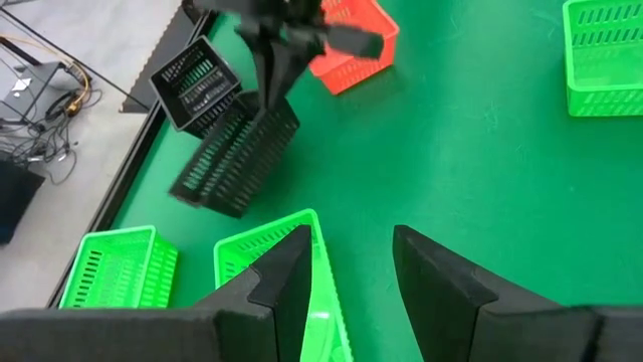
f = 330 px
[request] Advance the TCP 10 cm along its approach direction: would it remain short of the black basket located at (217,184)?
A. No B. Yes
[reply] B
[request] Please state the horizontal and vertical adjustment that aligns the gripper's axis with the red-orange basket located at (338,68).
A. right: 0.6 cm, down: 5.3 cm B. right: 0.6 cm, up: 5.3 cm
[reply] B
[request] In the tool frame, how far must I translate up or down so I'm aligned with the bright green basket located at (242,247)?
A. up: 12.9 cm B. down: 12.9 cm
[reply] B
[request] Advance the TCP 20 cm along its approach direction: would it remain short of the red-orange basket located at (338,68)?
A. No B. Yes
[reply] B
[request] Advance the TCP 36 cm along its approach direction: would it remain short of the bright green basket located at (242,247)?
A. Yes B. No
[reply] B
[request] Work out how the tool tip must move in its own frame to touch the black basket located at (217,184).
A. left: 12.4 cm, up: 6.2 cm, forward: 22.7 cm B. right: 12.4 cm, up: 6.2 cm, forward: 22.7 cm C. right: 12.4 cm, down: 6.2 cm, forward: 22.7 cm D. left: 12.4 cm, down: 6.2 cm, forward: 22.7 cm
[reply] D
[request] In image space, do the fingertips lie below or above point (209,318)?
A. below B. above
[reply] B
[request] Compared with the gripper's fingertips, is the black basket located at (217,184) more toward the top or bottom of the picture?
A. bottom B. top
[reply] B
